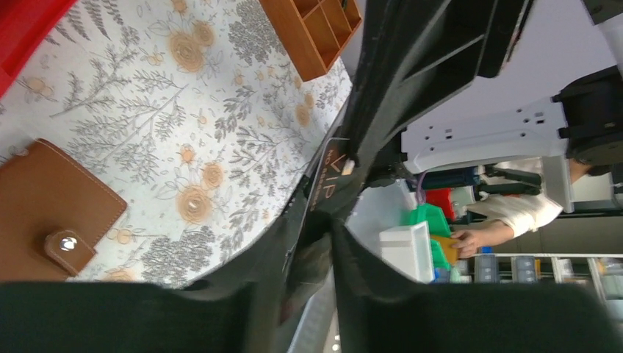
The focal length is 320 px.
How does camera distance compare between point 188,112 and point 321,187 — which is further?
point 188,112

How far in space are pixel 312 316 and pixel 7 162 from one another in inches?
15.63

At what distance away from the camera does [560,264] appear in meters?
3.025

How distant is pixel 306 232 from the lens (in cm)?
13.4

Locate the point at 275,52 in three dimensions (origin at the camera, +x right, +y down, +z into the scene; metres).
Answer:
(-0.058, -0.199, 0.493)

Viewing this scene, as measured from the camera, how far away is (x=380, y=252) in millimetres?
711

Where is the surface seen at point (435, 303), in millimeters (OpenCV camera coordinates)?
(14, 14, 37)

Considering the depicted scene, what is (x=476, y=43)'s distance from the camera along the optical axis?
14.1 centimetres

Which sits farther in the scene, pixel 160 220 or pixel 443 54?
pixel 160 220

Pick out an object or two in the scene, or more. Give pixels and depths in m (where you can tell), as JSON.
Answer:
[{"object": "tab clasp", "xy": [69, 248], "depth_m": 0.221}, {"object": "orange-brown compartment tray", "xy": [311, 30]}]

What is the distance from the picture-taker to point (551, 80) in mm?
635

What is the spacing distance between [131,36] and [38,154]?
0.487 feet

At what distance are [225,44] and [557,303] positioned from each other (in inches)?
17.35

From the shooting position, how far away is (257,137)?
1.422 ft

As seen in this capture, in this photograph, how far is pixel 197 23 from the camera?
0.373 metres

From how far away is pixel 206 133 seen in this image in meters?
0.363

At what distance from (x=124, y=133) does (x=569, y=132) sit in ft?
1.553

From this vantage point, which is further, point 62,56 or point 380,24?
point 62,56
